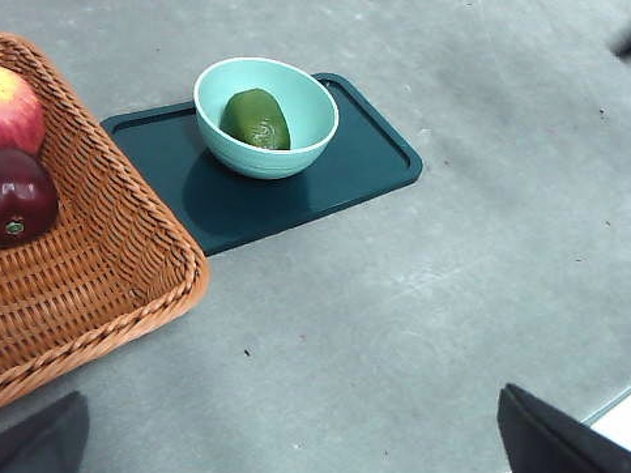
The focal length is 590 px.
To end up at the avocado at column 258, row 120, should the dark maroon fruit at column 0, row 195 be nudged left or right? right
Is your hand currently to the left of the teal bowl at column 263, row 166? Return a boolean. false
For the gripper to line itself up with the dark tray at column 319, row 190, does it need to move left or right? right
